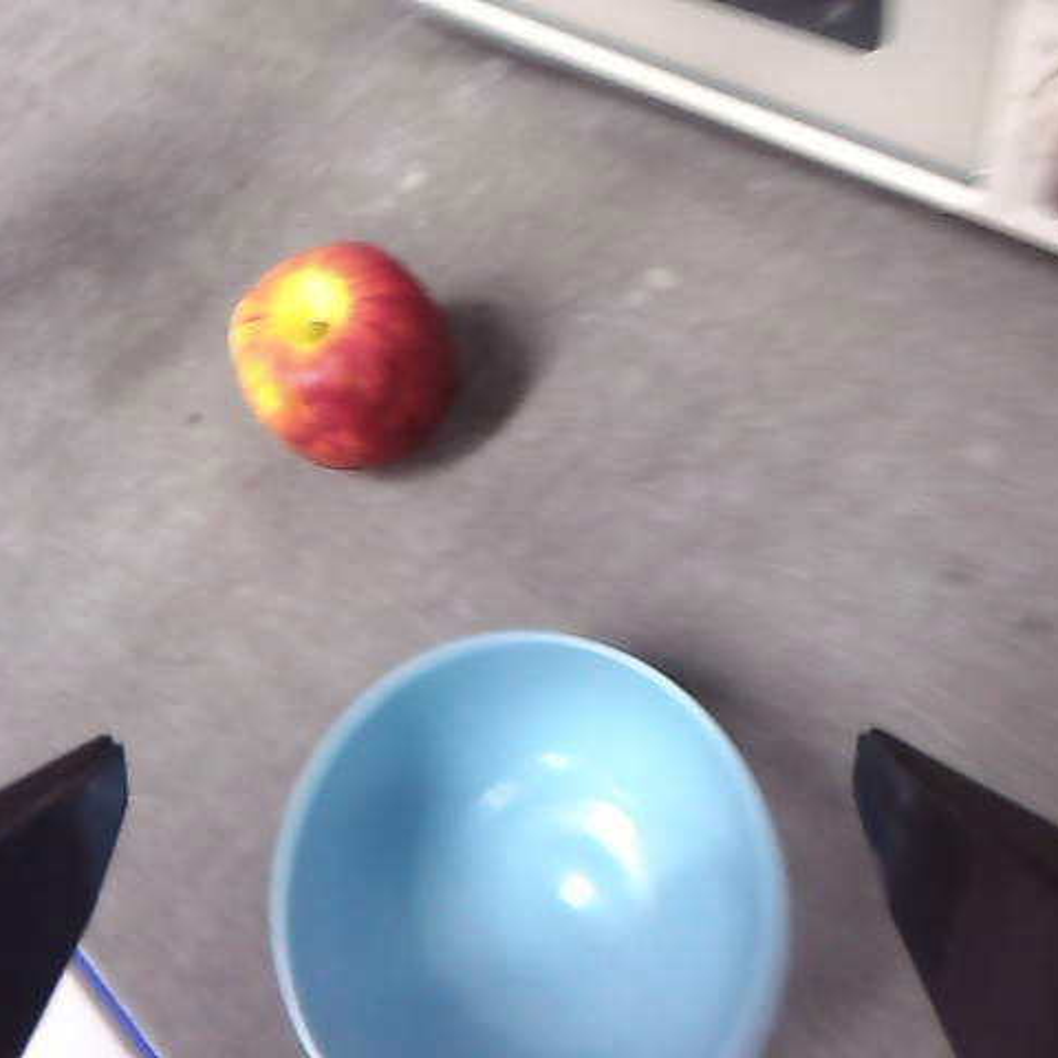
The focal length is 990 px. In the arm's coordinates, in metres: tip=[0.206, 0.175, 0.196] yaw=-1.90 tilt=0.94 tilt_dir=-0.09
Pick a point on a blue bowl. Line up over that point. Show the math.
Blue bowl: at (527, 854)
Going straight down, the gripper lands at: (680, 950)
Error right in the image ≈ -0.042 m
Error up in the image ≈ 0.028 m
Image right, in the arm's axes = (cos(yaw), sin(yaw)) = (cos(-1.90), sin(-1.90)) = (-0.323, -0.946)
Image up, in the arm's axes = (-sin(yaw), cos(yaw)) = (0.946, -0.323)
Move = error right × image right + error up × image up = -0.042 × (-0.323, -0.946) + 0.028 × (0.946, -0.323) = (0.040, 0.031) m
New position = tip + move = (0.206, 0.175) + (0.040, 0.031) = (0.246, 0.206) m
Length of the move = √(0.040² + 0.031²) = 0.051 m
Already lined up (within 0.02 m)? 0.051 ≥ 0.02, so no
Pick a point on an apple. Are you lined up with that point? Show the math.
Apple: at (342, 347)
Going straight down, the gripper lands at: (680, 950)
Error right in the image ≈ -0.082 m
Error up in the image ≈ 0.170 m
Image right, in the arm's axes = (cos(yaw), sin(yaw)) = (cos(-1.90), sin(-1.90)) = (-0.323, -0.946)
Image up, in the arm's axes = (-sin(yaw), cos(yaw)) = (0.946, -0.323)
Move = error right × image right + error up × image up = -0.082 × (-0.323, -0.946) + 0.170 × (0.946, -0.323) = (0.187, 0.023) m
New position = tip + move = (0.206, 0.175) + (0.187, 0.023) = (0.393, 0.198) m
Length of the move = √(0.187² + 0.023²) = 0.188 m
Lined up (within 0.02 m)? 0.188 ≥ 0.02, so no
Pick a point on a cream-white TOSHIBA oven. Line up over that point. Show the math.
Cream-white TOSHIBA oven: at (1023, 115)
Going straight down, the gripper lands at: (680, 950)
Error right in the image ≈ 0.118 m
Error up in the image ≈ 0.193 m
Image right, in the arm's axes = (cos(yaw), sin(yaw)) = (cos(-1.90), sin(-1.90)) = (-0.323, -0.946)
Image up, in the arm's axes = (-sin(yaw), cos(yaw)) = (0.946, -0.323)
Move = error right × image right + error up × image up = 0.118 × (-0.323, -0.946) + 0.193 × (0.946, -0.323) = (0.144, -0.174) m
New position = tip + move = (0.206, 0.175) + (0.144, -0.174) = (0.350, 0.001) m
Length of the move = √(0.144² + (-0.174)²) = 0.226 m
Already lined up (within 0.02 m)? 0.226 ≥ 0.02, so no
